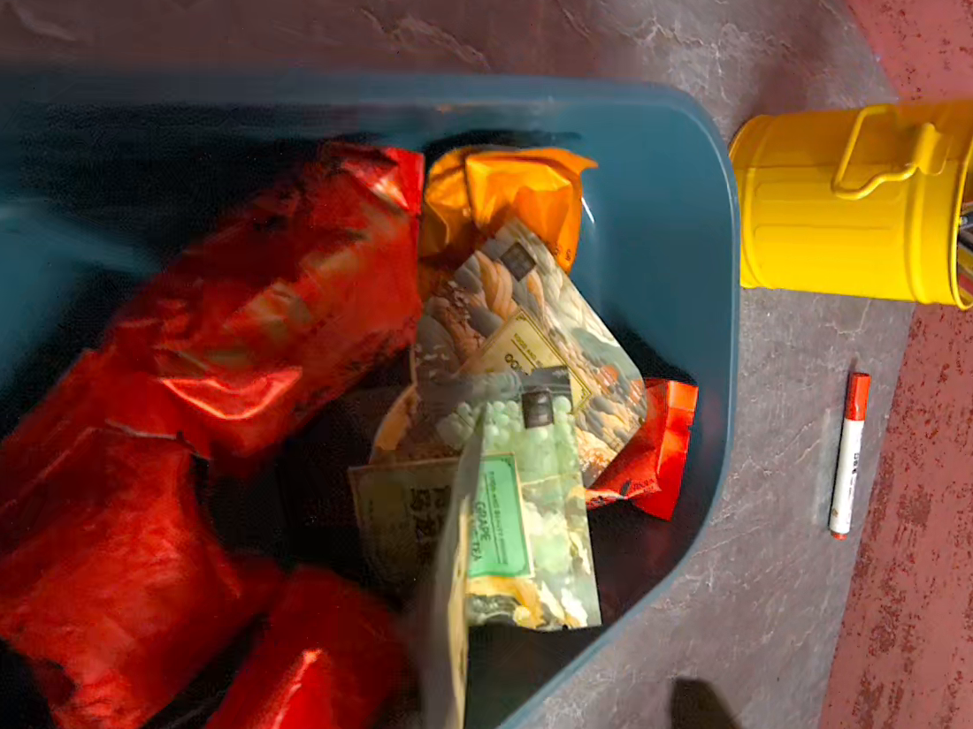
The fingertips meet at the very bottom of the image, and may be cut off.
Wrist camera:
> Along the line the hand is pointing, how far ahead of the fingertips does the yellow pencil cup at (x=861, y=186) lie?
0.207m
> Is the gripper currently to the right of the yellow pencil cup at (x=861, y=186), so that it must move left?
Nope
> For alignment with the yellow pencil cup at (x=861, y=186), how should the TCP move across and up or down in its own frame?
0.136m right; 0.039m up
